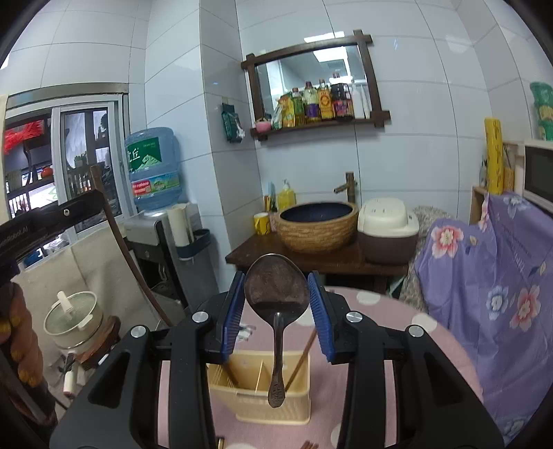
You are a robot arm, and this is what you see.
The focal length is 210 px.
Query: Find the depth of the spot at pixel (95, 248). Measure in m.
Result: 0.759 meters
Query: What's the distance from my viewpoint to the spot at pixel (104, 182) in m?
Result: 0.863 meters
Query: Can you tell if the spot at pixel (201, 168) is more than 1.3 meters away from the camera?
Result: no
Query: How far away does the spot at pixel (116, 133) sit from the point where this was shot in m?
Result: 0.853 meters
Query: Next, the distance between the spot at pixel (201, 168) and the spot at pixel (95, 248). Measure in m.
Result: 0.691 meters
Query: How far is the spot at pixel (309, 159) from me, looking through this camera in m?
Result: 1.134 meters
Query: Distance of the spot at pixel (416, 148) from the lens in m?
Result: 0.880 meters
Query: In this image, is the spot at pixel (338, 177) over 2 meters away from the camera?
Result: no
